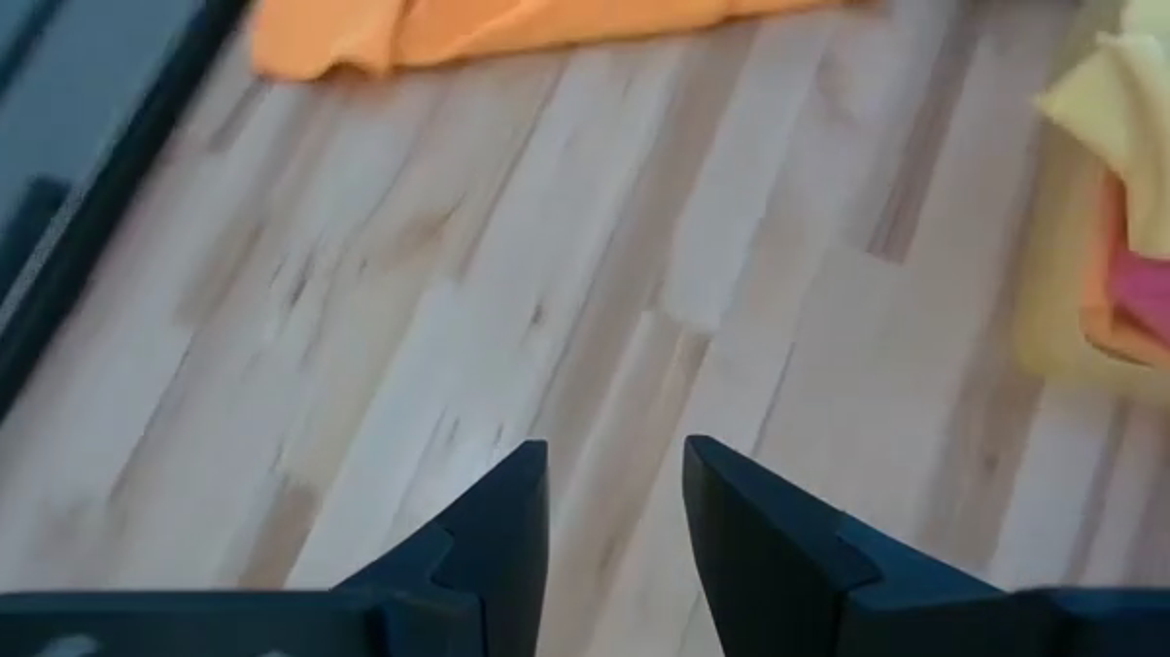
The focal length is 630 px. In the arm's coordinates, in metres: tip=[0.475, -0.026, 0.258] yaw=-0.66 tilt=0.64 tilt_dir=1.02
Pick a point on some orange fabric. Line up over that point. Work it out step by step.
Orange fabric: pixel (378, 35)
Spot straight below the gripper: (612, 520)
Error right in the image ~ -0.145 m
Error up in the image ~ 0.306 m
Image right, in the arm's axes = (cos(yaw), sin(yaw)) = (cos(-0.66), sin(-0.66)) = (0.790, -0.613)
Image up, in the arm's axes = (-sin(yaw), cos(yaw)) = (0.613, 0.790)
Move = error right * image right + error up * image up = -0.145 * (0.790, -0.613) + 0.306 * (0.613, 0.790) = (0.073, 0.331) m
Target = tip + move = (0.475, -0.026) + (0.073, 0.331) = (0.548, 0.305) m
Distance to move = sqrt(0.073**2 + 0.331**2) = 0.339 m
Lined up already (within 0.02 m)? 0.339 >= 0.02, so no
